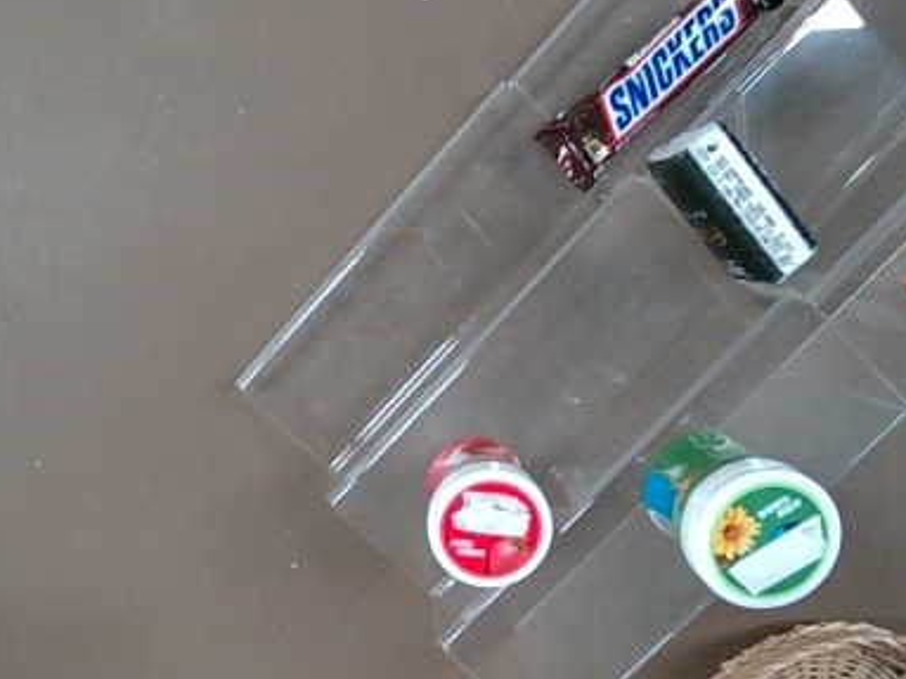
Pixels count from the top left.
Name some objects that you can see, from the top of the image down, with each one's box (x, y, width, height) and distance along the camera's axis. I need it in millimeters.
chocolate candy bar: [648, 123, 168, 161]; 398 mm
white tub with green label: [643, 431, 199, 177]; 334 mm
white tub with red label: [426, 438, 128, 149]; 402 mm

